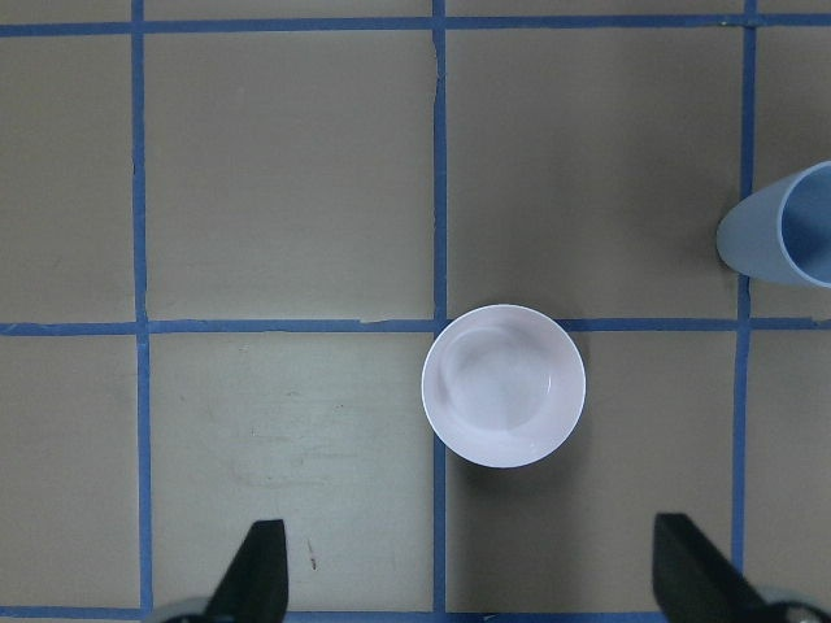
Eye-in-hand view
Vertical offset of the cup at (x=774, y=236) w.r.t. gripper axis, gripper frame.
Answer: up 8.1 cm
How far do I need to slide sideways to line up with the cup at (x=774, y=236)?
Answer: right 20.8 cm
Report the distance the cup at (x=774, y=236) lies ahead of the fingertips along the gripper's heading.
Answer: about 22.9 cm
